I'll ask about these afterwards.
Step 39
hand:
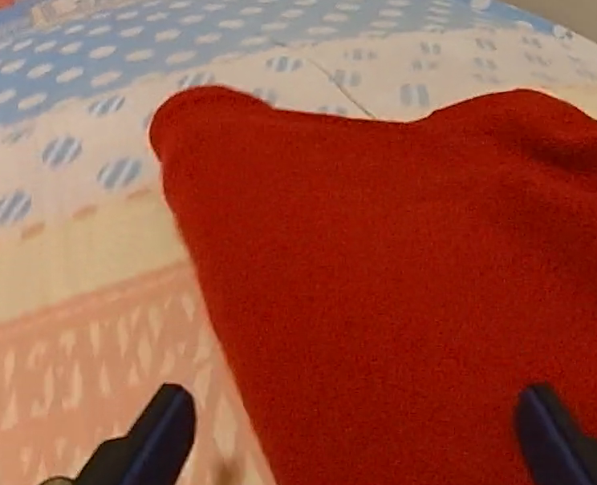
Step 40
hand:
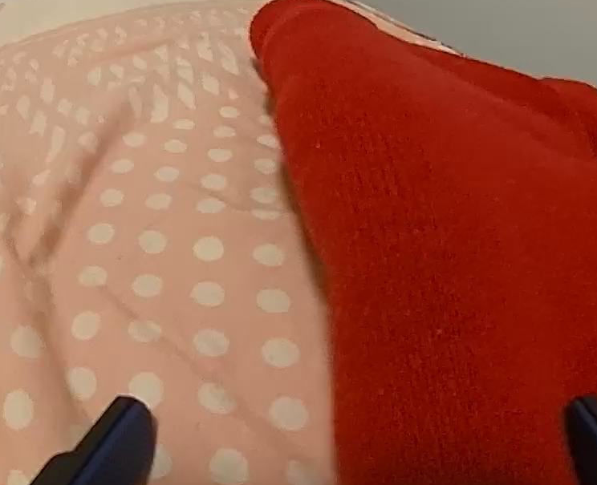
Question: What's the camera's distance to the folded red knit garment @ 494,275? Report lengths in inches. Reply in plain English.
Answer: 4.2 inches.

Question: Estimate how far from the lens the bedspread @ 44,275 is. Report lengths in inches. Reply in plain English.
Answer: Its depth is about 5.6 inches.

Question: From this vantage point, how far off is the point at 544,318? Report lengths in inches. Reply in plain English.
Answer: 4.2 inches.

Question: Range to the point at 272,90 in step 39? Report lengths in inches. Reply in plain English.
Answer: 13.7 inches.

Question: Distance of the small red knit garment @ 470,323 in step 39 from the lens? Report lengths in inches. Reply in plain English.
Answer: 5.5 inches or so.

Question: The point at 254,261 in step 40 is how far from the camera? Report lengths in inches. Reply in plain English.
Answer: About 6.4 inches from the camera.

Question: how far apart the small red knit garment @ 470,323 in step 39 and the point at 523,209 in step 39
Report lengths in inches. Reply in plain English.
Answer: Roughly 2.3 inches in a straight line.

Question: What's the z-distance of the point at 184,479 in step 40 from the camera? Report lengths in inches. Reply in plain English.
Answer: Approximately 4.2 inches.

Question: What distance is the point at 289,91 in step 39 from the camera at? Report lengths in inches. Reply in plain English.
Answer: The point at 289,91 in step 39 sits about 13.7 inches away.

